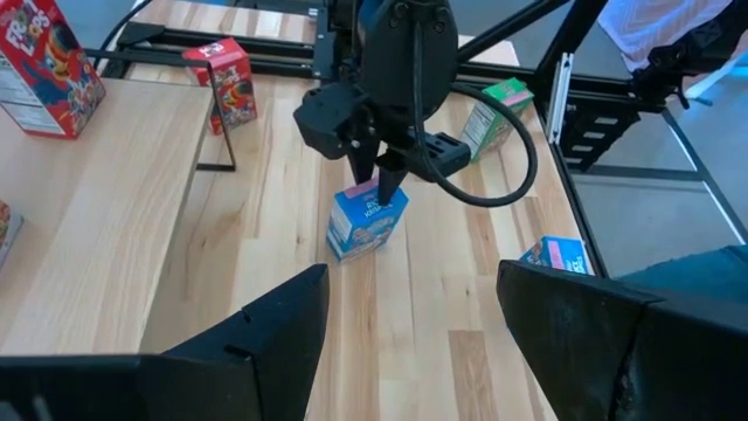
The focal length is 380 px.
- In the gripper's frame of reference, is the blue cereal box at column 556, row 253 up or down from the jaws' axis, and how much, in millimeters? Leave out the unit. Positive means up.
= -125
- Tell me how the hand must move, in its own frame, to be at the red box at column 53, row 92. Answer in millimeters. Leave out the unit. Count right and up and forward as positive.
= [-290, 44, 240]
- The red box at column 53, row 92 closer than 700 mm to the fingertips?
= Yes.
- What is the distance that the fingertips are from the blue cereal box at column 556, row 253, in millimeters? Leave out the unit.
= 355
